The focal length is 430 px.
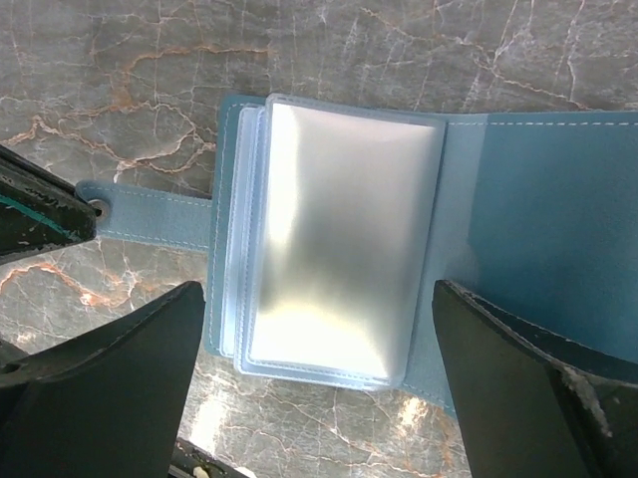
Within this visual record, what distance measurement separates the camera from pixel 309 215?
0.477ft

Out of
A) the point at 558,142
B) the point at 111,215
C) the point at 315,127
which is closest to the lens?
the point at 558,142

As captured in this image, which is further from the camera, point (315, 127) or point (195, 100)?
point (195, 100)

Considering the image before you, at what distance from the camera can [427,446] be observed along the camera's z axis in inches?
6.66

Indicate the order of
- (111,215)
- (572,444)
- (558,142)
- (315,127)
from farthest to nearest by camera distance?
(111,215), (315,127), (558,142), (572,444)

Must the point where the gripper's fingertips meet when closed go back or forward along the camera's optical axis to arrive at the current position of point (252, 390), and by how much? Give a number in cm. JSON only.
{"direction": "forward", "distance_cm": 3.6}

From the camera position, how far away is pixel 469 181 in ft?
0.455

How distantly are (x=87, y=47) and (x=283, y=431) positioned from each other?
0.184 metres

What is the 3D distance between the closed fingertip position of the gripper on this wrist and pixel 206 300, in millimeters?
55

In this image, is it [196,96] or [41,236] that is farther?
[196,96]

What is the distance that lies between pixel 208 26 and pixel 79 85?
6.5 cm

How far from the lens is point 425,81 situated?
0.496 feet

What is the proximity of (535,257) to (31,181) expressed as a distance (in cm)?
15.1

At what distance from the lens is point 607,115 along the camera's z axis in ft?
0.355

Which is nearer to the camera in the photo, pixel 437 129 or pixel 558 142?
pixel 558 142

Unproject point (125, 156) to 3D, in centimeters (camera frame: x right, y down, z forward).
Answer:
(-8.3, -3.5, 18.5)

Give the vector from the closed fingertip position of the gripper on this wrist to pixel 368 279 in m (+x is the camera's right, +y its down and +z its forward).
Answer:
(0.017, -0.004, 0.001)

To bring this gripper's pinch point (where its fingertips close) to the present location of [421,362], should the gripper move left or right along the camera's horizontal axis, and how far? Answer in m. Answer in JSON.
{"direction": "right", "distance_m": 0.037}

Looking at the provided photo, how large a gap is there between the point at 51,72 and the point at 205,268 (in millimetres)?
110

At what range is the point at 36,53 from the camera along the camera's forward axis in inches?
7.43

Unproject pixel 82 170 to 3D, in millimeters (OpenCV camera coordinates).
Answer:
(-105, -30, 191)

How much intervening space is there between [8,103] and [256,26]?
12.4 cm

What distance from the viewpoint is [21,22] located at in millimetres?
188

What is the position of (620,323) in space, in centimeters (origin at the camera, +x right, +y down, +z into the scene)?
(7.5, 2.1, 10.5)

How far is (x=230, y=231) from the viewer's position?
0.530 feet

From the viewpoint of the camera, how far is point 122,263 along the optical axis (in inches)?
7.59
